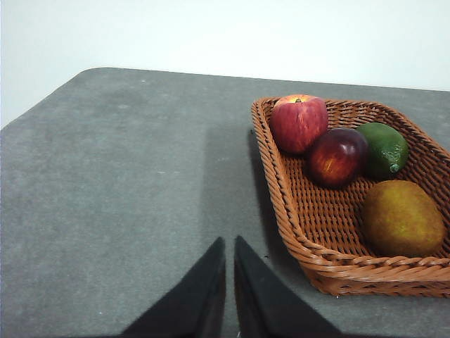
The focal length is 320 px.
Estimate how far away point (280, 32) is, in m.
0.659
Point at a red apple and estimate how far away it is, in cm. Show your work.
Location: (299, 123)
Edge pixels: (298, 94), (298, 153)
Span in the image = 153 - 94 = 59 px
Real span ≈ 7.2 cm
Distance from the camera = focal length * real span / span in the image = 320 * 7.2 / 59 = 39.1 cm
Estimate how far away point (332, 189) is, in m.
0.347
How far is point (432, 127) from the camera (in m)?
0.550
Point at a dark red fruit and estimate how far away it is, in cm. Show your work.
Location: (336, 156)
Edge pixels: (313, 179), (363, 135)
Span in the image = sqrt((363 - 313)^2 + (179 - 135)^2) = 67 px
Real span ≈ 6.8 cm
Distance from the camera = focal length * real span / span in the image = 320 * 6.8 / 67 = 32.5 cm
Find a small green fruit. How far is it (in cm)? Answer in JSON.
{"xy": [383, 149], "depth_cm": 34.3}
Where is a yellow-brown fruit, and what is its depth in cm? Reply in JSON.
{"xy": [403, 218], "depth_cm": 24.9}
